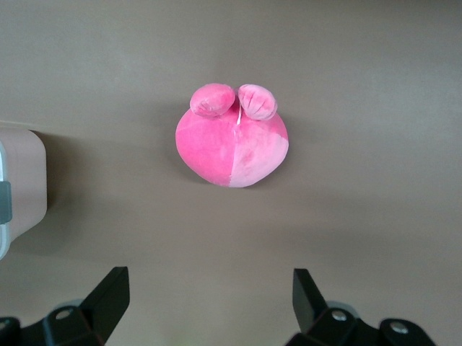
**Right or left: which way to slide the gripper toward the rounded bright pink plush toy at [233, 140]?
1) left
2) right**
2)

**What advance is still needed to bring the fingertips level with the rounded bright pink plush toy at [233, 140]?
1) 12.9cm
2) 7.0cm
3) 23.8cm
4) 3.8cm**
3)

**As seen by the hand camera, should the hand move up or down to line up on the rounded bright pink plush toy at [233, 140]?
1) up
2) down**
1)

